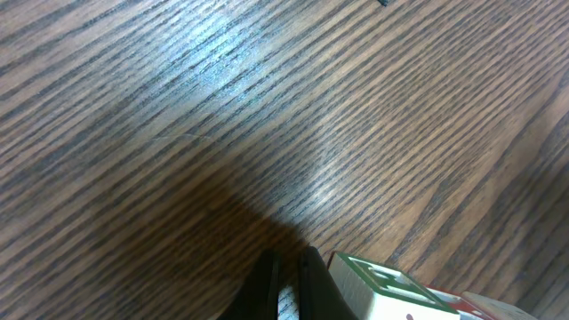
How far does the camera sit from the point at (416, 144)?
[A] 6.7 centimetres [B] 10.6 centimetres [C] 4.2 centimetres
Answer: [B] 10.6 centimetres
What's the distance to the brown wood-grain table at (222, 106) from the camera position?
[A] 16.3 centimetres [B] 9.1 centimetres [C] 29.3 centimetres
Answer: [B] 9.1 centimetres
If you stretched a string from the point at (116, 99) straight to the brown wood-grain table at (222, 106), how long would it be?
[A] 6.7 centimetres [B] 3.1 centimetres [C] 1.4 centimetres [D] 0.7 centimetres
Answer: [B] 3.1 centimetres
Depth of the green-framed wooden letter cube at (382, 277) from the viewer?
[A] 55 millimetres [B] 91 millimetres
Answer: [B] 91 millimetres
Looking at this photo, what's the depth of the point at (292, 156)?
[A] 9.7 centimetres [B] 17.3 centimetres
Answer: [A] 9.7 centimetres
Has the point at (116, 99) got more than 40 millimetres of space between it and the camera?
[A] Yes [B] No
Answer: [A] Yes
